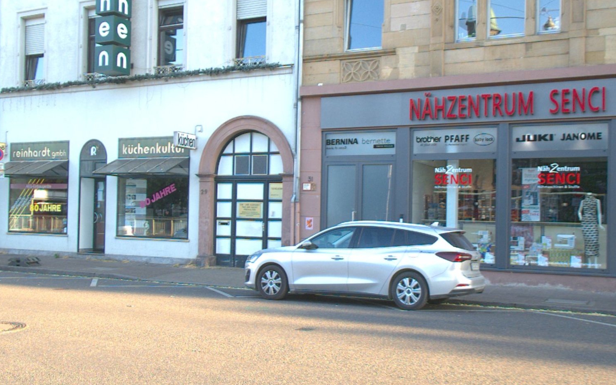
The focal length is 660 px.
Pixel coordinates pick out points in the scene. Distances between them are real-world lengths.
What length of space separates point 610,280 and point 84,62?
16.4 metres

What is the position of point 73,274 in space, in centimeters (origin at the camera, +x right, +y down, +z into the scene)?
(-612, 205, 1761)

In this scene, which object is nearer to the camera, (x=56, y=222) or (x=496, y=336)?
(x=496, y=336)

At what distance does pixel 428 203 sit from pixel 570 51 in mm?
5526

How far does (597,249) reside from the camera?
14688 mm

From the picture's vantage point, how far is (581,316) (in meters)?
10.9

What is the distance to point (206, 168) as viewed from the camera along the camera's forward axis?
18837mm

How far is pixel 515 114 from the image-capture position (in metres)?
14.8

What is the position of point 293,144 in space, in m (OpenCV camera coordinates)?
(-0.38, -1.20, 17.56)

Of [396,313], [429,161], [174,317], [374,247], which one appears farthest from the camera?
[429,161]

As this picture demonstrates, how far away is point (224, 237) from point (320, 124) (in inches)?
167

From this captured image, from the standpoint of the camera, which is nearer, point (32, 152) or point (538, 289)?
point (538, 289)

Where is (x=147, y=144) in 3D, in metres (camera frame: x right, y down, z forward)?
(-4.71, -1.35, 19.88)

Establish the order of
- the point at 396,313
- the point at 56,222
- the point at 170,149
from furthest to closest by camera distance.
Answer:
the point at 56,222 > the point at 170,149 > the point at 396,313

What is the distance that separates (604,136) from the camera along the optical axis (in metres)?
14.1

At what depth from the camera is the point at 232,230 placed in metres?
18.7

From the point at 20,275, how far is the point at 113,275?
2.75 m

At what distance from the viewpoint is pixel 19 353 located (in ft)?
23.5

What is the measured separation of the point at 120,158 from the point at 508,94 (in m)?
11.6

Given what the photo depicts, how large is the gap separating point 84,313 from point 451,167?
9.01m

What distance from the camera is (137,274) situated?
17032 millimetres

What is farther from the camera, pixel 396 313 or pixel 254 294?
pixel 254 294

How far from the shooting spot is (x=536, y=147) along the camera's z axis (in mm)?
14718
